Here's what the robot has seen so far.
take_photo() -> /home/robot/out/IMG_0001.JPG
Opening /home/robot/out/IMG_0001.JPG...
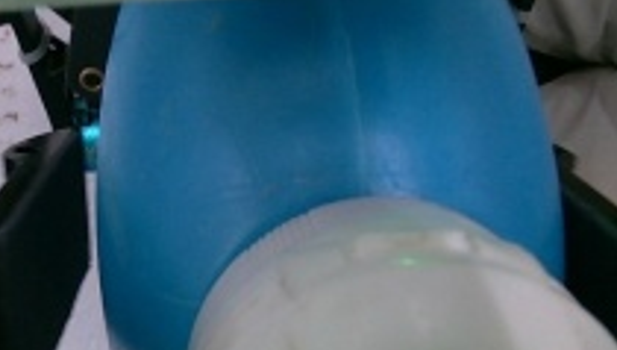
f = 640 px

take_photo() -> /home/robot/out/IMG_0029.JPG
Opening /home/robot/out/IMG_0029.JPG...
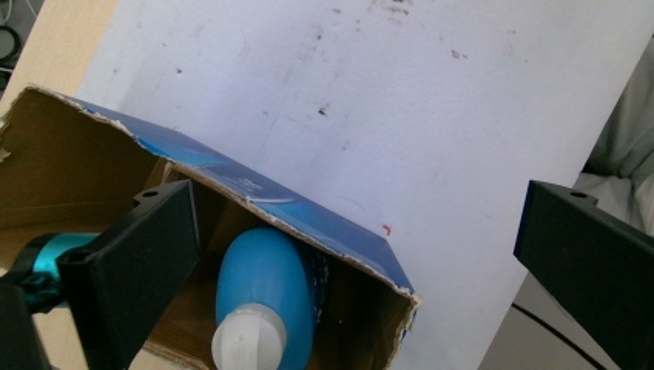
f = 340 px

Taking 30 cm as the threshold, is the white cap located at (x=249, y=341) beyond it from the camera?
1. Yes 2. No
2
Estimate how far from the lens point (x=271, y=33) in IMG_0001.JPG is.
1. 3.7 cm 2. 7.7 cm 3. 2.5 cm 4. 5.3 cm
2
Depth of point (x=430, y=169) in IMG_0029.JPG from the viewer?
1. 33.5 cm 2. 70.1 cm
1
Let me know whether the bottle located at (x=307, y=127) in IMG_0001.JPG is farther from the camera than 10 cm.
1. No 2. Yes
1
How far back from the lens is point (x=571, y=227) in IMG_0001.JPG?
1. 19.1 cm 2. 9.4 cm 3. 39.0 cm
2
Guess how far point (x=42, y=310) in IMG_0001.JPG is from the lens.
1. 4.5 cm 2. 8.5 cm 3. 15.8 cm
2
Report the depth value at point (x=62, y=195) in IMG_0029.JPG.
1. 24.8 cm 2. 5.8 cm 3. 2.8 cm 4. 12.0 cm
1
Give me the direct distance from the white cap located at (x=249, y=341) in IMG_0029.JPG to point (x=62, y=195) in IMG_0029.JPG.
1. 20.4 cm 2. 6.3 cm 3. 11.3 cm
1
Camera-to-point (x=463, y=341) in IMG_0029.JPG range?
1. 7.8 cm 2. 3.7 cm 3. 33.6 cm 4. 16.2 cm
3
